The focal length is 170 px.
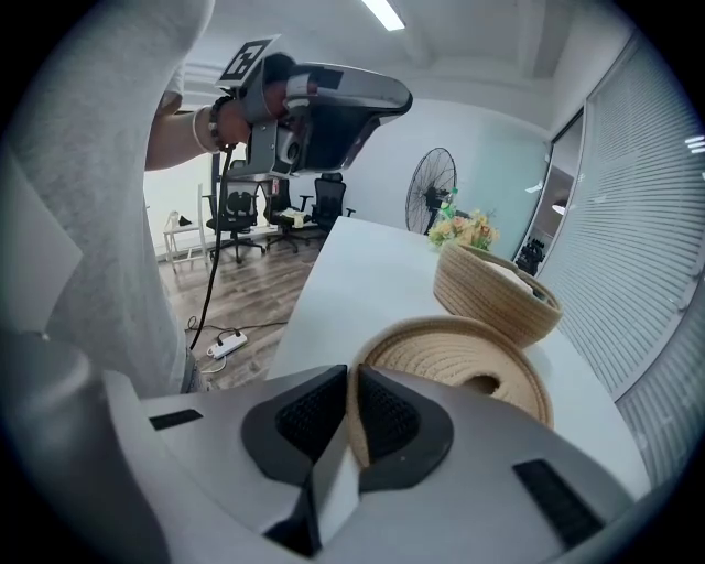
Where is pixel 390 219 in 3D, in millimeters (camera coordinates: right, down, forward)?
(554, -974, 2400)

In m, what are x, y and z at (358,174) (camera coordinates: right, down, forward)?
(0.076, -1.800, 2.452)

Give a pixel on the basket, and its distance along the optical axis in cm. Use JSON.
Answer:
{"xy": [496, 296], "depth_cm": 17.2}

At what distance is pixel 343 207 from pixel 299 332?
2.93m

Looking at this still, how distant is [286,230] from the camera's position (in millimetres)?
2424

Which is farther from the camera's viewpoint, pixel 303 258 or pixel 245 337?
pixel 303 258

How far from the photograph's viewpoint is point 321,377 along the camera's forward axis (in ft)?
0.29

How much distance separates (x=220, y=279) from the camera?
1.39 metres

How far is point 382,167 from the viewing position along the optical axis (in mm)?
2189

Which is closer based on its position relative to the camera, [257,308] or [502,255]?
[257,308]

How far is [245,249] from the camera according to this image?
200.6 cm

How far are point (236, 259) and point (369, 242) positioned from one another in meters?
1.93

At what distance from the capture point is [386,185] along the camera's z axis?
2.26 meters

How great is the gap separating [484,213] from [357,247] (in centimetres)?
213.8

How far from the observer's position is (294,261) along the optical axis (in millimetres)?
1982

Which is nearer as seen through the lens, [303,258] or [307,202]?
[303,258]

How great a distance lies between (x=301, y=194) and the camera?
8.384 feet

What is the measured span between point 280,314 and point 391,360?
1.25 meters
